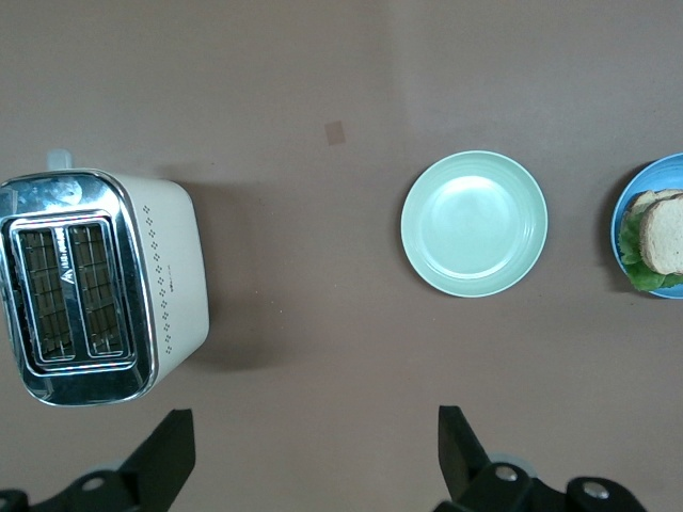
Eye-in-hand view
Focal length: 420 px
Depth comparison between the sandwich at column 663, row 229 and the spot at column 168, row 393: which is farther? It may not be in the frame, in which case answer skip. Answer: spot at column 168, row 393
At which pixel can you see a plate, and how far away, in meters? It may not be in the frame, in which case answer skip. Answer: column 653, row 177, 0.561m
